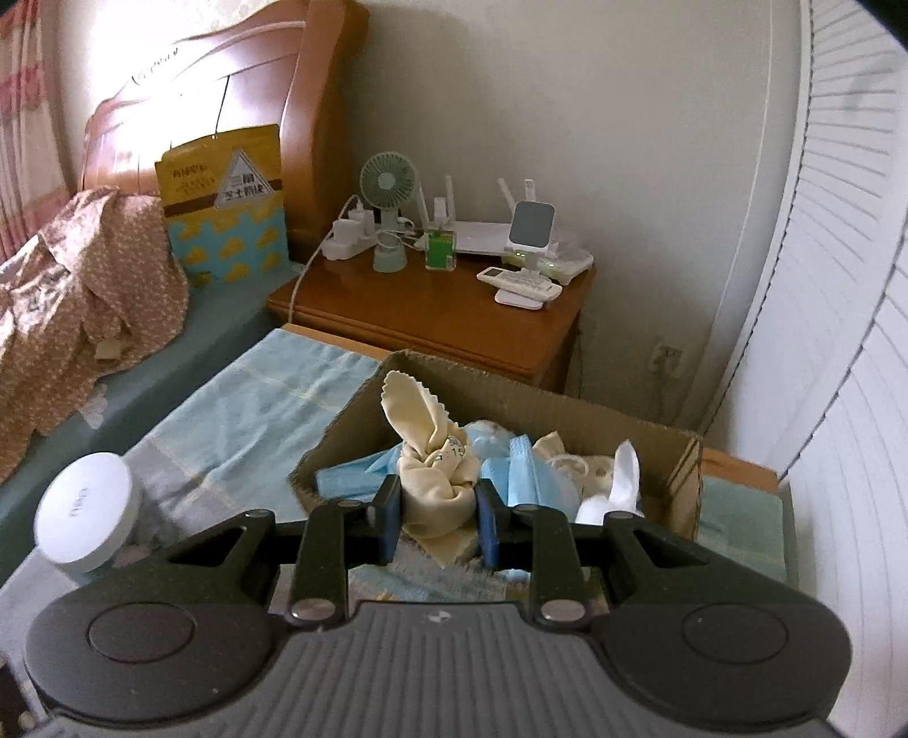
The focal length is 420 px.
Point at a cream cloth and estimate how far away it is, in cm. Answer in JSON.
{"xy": [436, 467], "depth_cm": 13.2}
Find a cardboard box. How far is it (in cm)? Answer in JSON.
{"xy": [471, 393], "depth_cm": 30.6}
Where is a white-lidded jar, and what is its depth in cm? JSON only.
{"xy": [86, 516], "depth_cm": 19.7}
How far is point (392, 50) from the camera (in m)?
0.68
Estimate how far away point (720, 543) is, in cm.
25.0
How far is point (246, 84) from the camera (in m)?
0.73
